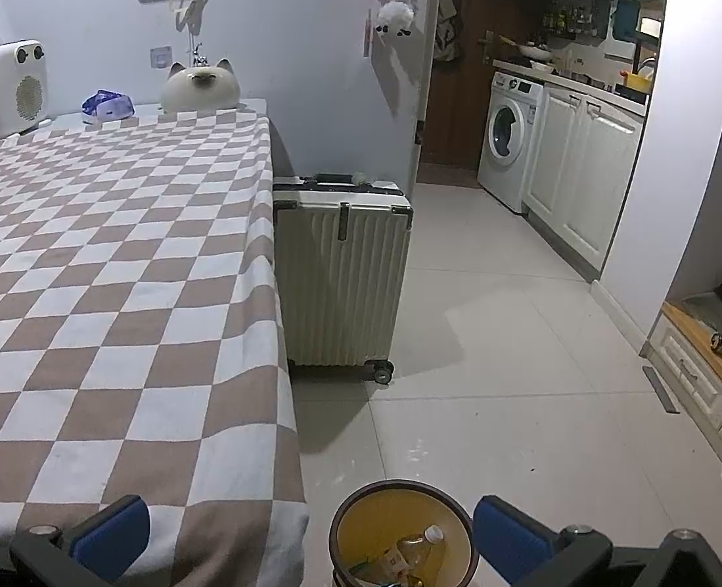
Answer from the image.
Determine whether pixel 350,475 is positioned farther from the camera than pixel 410,343. No
Report the depth value at pixel 161,136. In cm, please. Just the number. 75.6
How far from the camera would you say pixel 686,384 is? In cm, please. Just the number. 147.1
From where this photo was taken, how far away is pixel 651,121? In cm, please. Just the number. 164.4
